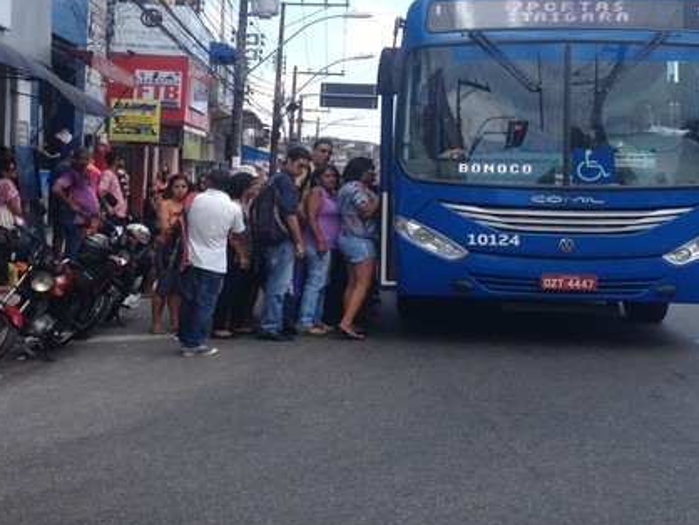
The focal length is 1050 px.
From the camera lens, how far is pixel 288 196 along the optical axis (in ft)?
30.4

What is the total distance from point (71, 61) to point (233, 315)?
8.83 meters

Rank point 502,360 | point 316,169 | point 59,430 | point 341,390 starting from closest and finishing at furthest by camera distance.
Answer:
point 59,430 < point 341,390 < point 502,360 < point 316,169

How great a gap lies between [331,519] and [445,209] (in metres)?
4.74

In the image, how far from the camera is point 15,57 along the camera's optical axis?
33.2ft

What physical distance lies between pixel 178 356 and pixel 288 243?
1544 millimetres

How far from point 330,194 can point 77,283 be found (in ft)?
8.47

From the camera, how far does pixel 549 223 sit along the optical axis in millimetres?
8722

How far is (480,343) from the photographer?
939cm

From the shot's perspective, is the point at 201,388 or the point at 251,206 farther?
the point at 251,206

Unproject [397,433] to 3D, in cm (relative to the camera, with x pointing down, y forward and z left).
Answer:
(96, 595, -26)

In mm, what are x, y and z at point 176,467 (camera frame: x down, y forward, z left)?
(1004, 5155, 849)

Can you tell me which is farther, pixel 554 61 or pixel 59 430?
pixel 554 61

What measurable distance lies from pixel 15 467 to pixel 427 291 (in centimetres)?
457

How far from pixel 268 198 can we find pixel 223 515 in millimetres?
5123

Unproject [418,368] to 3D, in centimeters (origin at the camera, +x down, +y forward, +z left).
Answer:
(81, 808, -53)

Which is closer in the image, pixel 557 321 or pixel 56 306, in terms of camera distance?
pixel 56 306

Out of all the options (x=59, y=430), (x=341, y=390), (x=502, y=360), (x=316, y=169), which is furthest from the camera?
(x=316, y=169)

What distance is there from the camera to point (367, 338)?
970 cm

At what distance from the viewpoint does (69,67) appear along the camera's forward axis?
17.6 meters

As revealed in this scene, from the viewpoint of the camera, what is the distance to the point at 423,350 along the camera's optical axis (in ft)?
29.5

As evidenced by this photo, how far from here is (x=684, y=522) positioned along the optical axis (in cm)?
453

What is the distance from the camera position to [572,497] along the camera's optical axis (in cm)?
485
